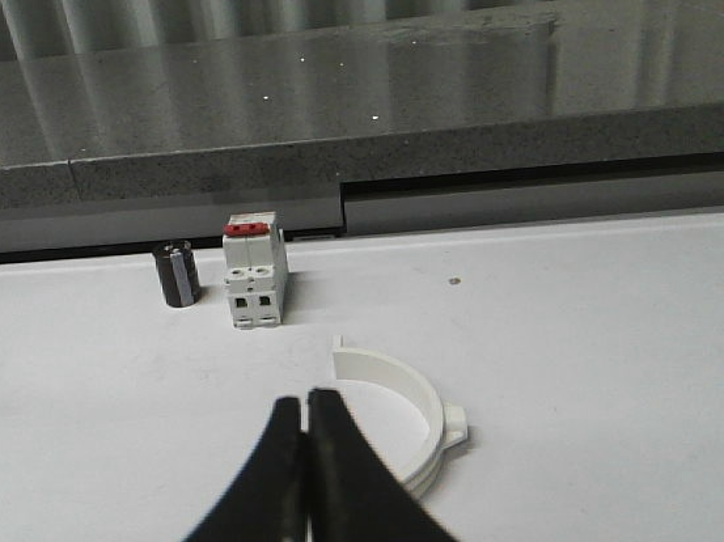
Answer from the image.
Could you tell me how far to the left or right the dark cylinder seen at (176, 259) is from the fingers? Answer in centimetres.
Left by 10.0cm.
how far forward along the tool axis is the dark cylinder seen at (176, 259) relative to the finger tips
Answer in centimetres.
36.0cm.
